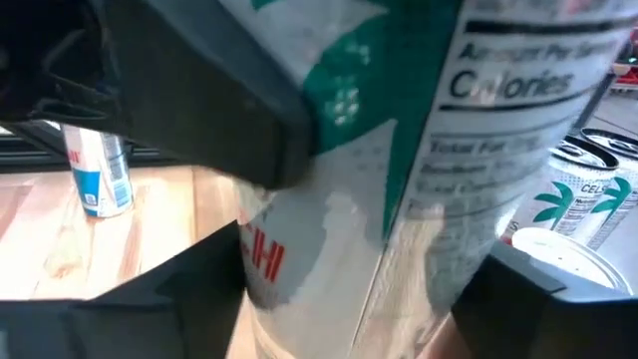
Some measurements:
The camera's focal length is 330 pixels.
Input: What three-part shift, in the hand's frame, reaches the white can at (446, 84)?
Output: 0.7 cm to the right, 5.2 cm up and 5.1 cm back.
